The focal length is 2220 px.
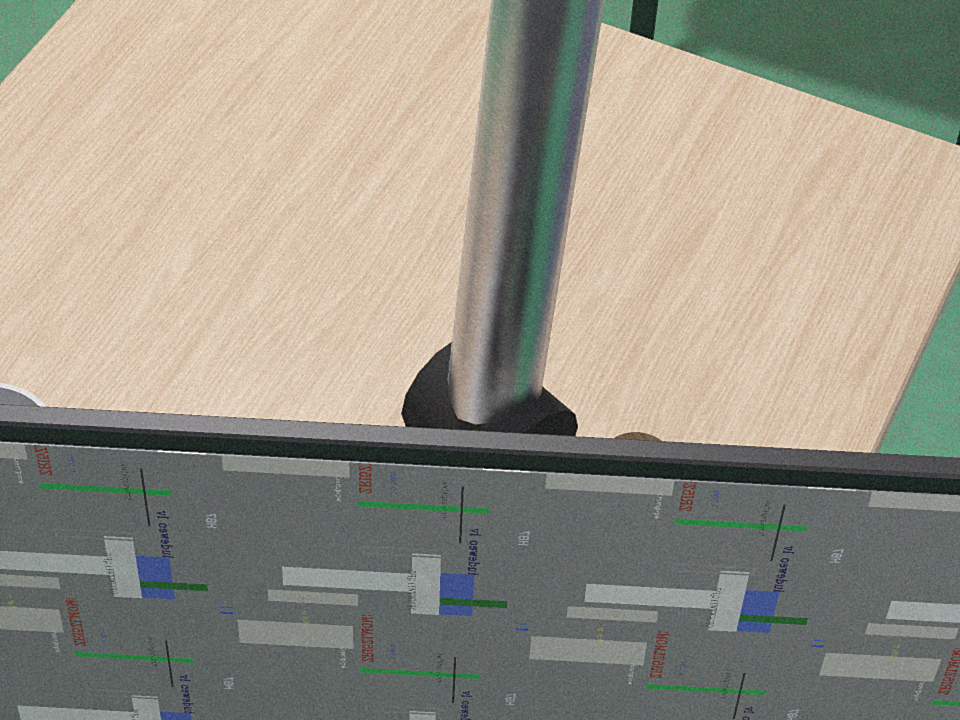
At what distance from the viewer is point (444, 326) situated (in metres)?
1.341

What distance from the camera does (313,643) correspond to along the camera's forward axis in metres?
0.741

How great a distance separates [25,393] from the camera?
47.16 inches

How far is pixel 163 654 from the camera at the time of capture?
75.1cm

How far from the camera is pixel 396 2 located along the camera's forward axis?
4.997 feet

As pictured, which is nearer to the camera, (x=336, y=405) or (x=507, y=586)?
(x=507, y=586)

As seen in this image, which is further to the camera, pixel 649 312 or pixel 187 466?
pixel 649 312

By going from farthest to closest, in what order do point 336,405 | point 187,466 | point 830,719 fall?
point 336,405
point 830,719
point 187,466

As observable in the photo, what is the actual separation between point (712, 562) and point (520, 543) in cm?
6.0

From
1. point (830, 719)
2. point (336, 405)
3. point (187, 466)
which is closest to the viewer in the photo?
point (187, 466)

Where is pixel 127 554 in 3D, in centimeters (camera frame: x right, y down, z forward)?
(-11.2, 6.2, 70.5)

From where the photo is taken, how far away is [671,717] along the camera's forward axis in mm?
768

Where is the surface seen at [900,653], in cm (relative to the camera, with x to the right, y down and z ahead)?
(13.8, 9.6, 72.9)

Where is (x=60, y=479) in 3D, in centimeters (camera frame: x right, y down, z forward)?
(-12.8, 3.6, 67.5)

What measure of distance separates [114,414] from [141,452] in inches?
0.56

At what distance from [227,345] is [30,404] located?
160 mm

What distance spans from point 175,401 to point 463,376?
0.308 m

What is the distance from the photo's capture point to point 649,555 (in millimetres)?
692

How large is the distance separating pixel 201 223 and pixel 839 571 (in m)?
0.765

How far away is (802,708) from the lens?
759 millimetres

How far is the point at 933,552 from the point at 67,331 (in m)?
0.756

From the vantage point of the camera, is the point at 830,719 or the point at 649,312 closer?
the point at 830,719

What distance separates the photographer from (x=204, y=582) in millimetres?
715
